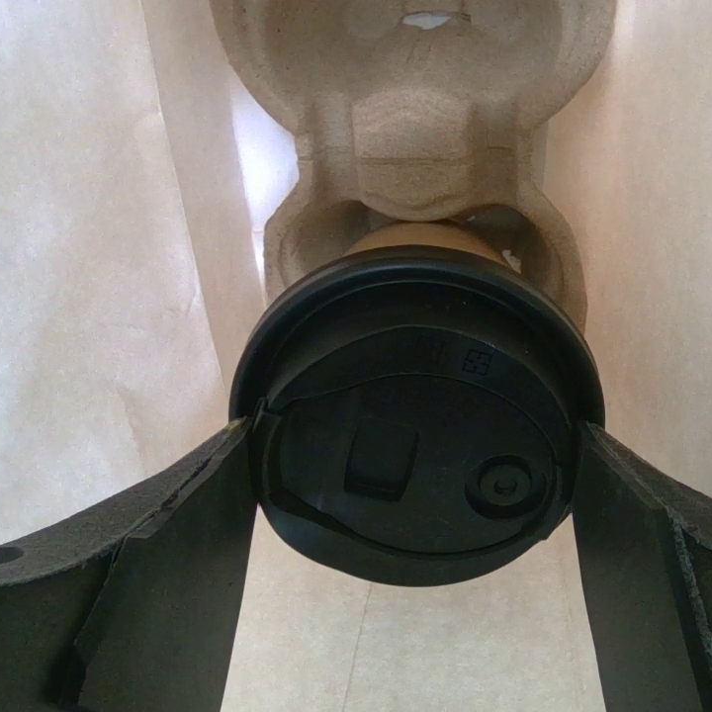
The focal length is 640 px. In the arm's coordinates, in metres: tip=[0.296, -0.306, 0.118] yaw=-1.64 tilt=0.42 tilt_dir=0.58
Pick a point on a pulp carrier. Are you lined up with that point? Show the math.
Pulp carrier: pixel (420, 89)
Going straight down, the gripper lands at: (419, 443)
Offset right in the image ≈ -0.021 m
Offset up in the image ≈ 0.067 m
Image right, in the arm's axes = (cos(yaw), sin(yaw)) = (cos(-1.64), sin(-1.64)) = (-0.069, -0.998)
Image up, in the arm's axes = (-sin(yaw), cos(yaw)) = (0.998, -0.069)
Move = offset right × image right + offset up × image up = -0.021 × (-0.069, -0.998) + 0.067 × (0.998, -0.069) = (0.068, 0.016) m
New position = tip + move = (0.296, -0.306) + (0.068, 0.016) = (0.364, -0.290) m
Length of the move = √(0.068² + 0.016²) = 0.070 m
Lined up (within 0.02 m)? 0.070 ≥ 0.02, so no
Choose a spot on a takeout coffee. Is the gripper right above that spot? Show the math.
Takeout coffee: pixel (416, 415)
Going straight down, the gripper lands at: (419, 443)
Offset right in the image ≈ 0.002 m
Offset up in the image ≈ 0.016 m
Image right, in the arm's axes = (cos(yaw), sin(yaw)) = (cos(-1.64), sin(-1.64)) = (-0.069, -0.998)
Image up, in the arm's axes = (-sin(yaw), cos(yaw)) = (0.998, -0.069)
Move = offset right × image right + offset up × image up = 0.002 × (-0.069, -0.998) + 0.016 × (0.998, -0.069) = (0.016, -0.003) m
New position = tip + move = (0.296, -0.306) + (0.016, -0.003) = (0.312, -0.309) m
Length of the move = √(0.016² + (-0.003)²) = 0.016 m
Lined up (within 0.02 m)? 0.016 < 0.02, so yes
